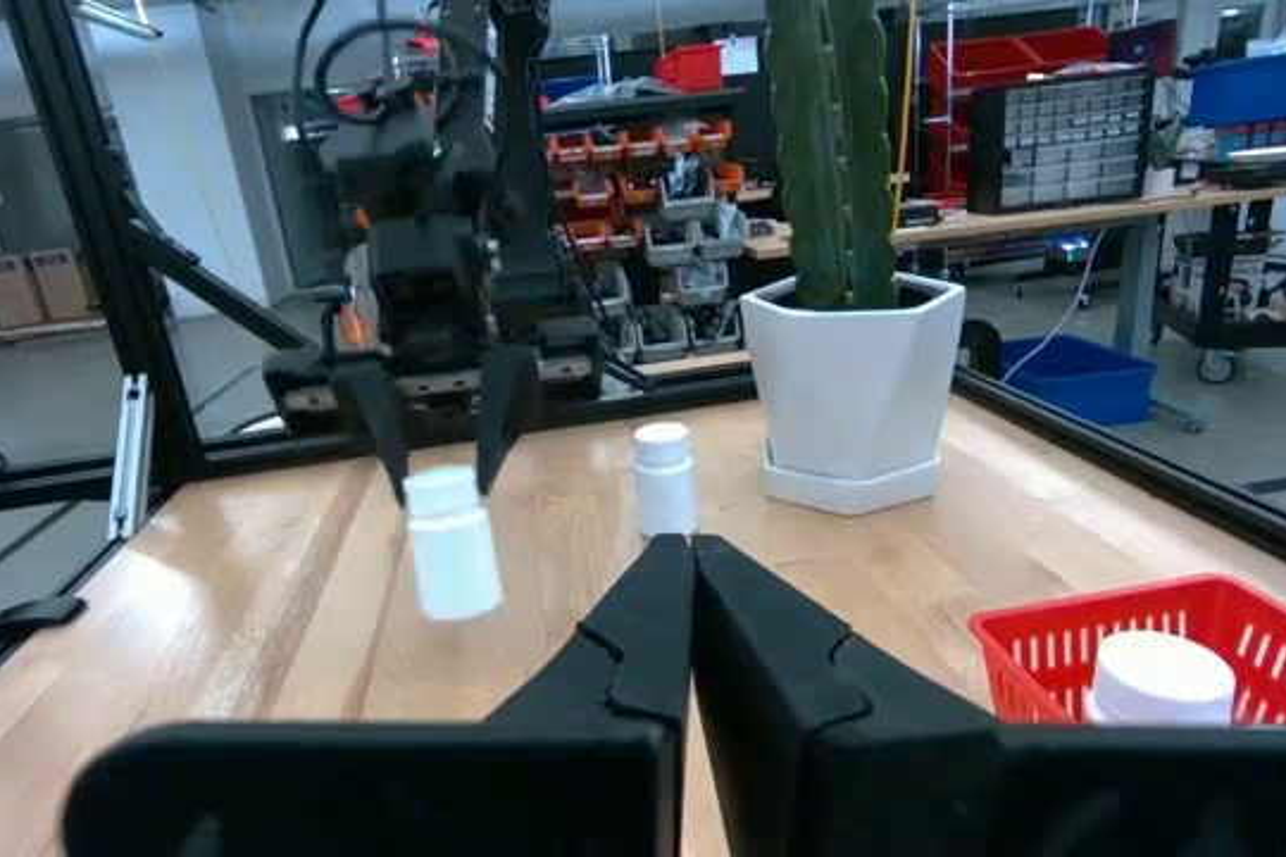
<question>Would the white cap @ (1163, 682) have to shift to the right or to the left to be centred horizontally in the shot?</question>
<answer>left</answer>
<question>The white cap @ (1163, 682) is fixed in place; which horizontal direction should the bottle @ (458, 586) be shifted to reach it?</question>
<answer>right</answer>
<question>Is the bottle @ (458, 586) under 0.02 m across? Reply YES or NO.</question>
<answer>NO</answer>
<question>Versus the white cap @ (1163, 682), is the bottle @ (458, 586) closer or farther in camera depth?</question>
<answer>farther</answer>
